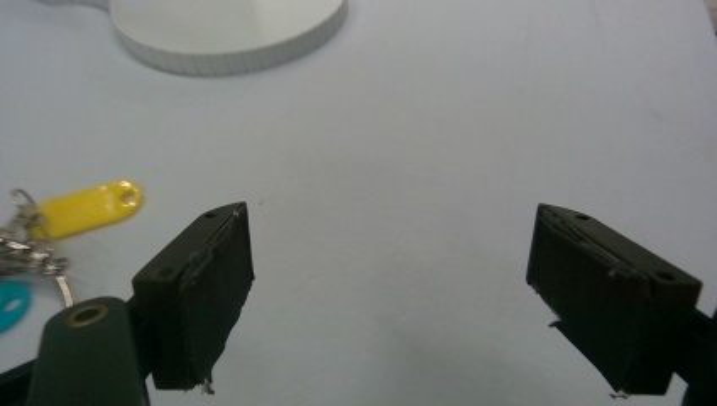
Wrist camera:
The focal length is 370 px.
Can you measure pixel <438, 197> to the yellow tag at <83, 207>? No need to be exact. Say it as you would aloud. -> One hundred sixty-eight millimetres
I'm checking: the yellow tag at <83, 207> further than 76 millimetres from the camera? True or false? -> True
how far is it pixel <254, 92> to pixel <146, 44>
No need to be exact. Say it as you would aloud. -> Seventy-nine millimetres
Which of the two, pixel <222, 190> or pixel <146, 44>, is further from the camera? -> Pixel <146, 44>
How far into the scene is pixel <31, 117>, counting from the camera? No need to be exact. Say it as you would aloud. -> Two hundred twelve millimetres
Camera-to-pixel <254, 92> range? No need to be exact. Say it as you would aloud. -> Two hundred twenty-four millimetres
